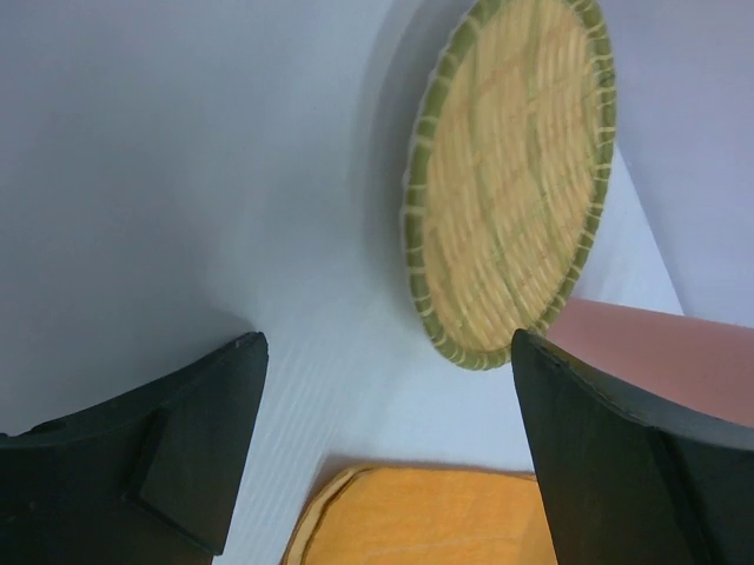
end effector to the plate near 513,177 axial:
107 mm
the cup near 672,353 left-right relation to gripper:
right
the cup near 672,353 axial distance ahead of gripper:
65 mm
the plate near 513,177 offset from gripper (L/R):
63 mm right
